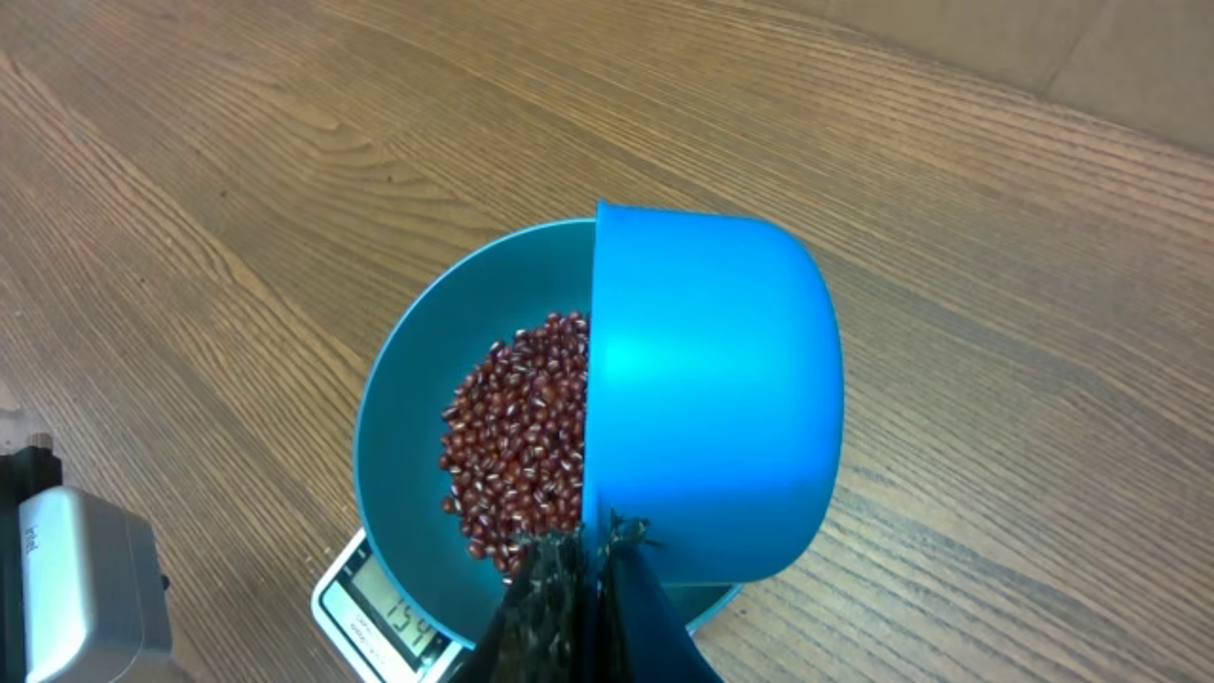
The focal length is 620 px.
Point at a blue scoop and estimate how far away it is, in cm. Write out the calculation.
Pixel: (714, 408)
Edge pixels: (589, 391), (843, 402)
Apparent size = √((843 - 589)² + (402 - 391)²) = 254 px
Physical size ≈ 4.3 cm
Depth = focal length · physical size / apparent size = 620 · 4.3 / 254 = 10.5 cm
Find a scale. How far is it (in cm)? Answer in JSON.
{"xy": [393, 646], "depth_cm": 28.3}
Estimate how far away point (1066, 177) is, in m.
0.340
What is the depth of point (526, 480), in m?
0.261
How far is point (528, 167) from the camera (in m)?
0.411
